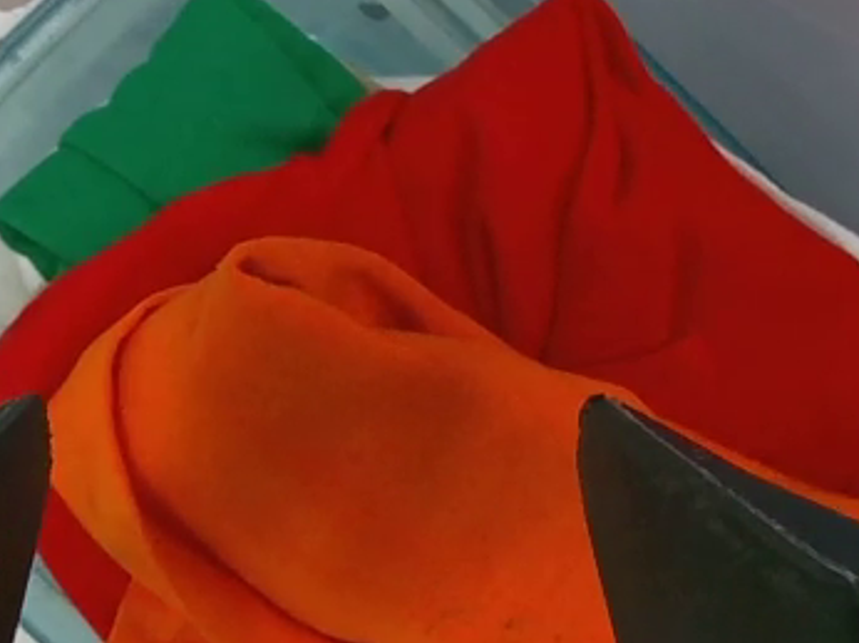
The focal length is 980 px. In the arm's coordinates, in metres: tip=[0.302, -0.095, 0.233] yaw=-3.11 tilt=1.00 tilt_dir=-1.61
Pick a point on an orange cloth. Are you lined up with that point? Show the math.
Orange cloth: pixel (326, 470)
Spot straight below the gripper: (289, 424)
Offset right in the image ~ 0.008 m
Offset up in the image ~ -0.009 m
Image right, in the arm's axes = (cos(yaw), sin(yaw)) = (cos(-3.11), sin(-3.11)) = (-1.000, -0.032)
Image up, in the arm's axes = (-sin(yaw), cos(yaw)) = (0.032, -1.000)
Move = offset right * image right + offset up * image up = 0.008 * (-1.000, -0.032) + (-0.009) * (0.032, -1.000) = (-0.008, 0.009) m
Target = tip + move = (0.302, -0.095) + (-0.008, 0.009) = (0.294, -0.086) m
Distance to move = sqrt((-0.008)**2 + 0.009**2) = 0.012 m
Lined up (within 0.02 m)? 0.012 < 0.02, so yes
